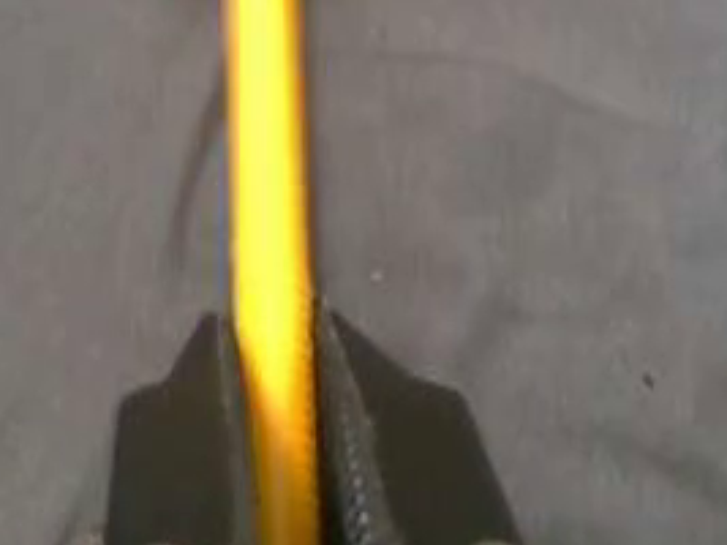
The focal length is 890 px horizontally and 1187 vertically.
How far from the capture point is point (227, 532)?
0.088 m

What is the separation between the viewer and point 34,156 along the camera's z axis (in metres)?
0.150

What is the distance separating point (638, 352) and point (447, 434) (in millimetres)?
52

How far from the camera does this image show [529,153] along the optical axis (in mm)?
160

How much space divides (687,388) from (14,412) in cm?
10.5

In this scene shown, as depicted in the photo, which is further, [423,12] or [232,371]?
[423,12]

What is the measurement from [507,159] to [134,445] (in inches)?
3.23

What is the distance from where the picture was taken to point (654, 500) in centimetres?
13.7

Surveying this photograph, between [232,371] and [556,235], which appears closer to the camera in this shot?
[232,371]

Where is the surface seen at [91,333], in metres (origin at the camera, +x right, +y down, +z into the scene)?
(-0.045, 0.007, 0.141)

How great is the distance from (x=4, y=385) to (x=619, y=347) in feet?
0.320

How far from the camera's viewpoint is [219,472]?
9.6 centimetres

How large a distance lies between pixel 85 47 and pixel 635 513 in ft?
0.357

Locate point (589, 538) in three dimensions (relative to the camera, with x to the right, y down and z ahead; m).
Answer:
(0.032, 0.029, 0.133)

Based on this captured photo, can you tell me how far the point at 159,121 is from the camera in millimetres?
156

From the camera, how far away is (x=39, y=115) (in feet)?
0.501

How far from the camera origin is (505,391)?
141 millimetres

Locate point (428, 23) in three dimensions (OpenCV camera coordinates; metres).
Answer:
(0.011, -0.033, 0.167)

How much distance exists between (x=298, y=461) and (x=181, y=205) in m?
0.046

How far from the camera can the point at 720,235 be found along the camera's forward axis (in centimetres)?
15.9
